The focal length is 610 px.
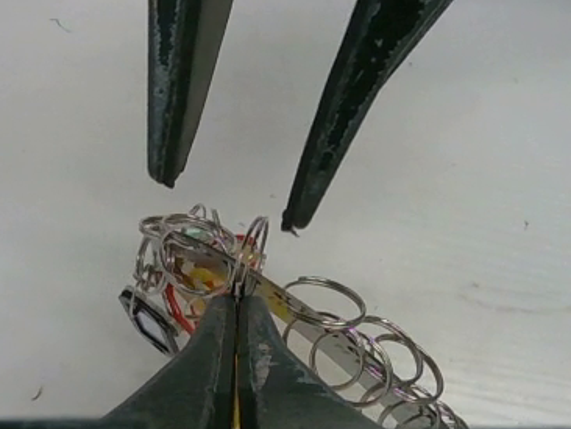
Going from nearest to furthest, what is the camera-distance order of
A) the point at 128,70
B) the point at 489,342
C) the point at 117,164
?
the point at 489,342 < the point at 117,164 < the point at 128,70

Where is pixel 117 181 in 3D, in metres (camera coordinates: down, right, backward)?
(-0.016, -0.083, -0.296)

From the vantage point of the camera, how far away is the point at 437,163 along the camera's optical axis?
0.30 meters

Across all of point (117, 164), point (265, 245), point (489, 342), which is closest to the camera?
point (489, 342)

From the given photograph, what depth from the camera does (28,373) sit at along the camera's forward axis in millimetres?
251

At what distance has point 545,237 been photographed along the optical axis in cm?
28.0

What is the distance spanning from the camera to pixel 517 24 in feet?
1.12

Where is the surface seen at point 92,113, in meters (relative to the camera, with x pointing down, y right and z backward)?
(-0.053, -0.102, -0.317)

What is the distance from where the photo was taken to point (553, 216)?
0.937ft

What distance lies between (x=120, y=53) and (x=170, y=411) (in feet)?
0.96

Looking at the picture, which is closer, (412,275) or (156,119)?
(156,119)

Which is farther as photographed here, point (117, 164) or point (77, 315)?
point (117, 164)

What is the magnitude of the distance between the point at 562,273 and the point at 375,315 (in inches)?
3.34

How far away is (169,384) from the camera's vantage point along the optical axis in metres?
0.09

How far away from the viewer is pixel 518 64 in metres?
0.33

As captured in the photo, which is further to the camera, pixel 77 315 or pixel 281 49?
pixel 281 49

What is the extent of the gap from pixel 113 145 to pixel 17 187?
5.1 cm

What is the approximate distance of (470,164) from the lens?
299 mm

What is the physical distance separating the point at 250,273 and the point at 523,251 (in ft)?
0.57

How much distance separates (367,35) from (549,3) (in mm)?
300

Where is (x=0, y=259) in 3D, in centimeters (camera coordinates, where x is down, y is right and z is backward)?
(2.1, -13.4, -27.7)

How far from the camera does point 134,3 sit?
354mm
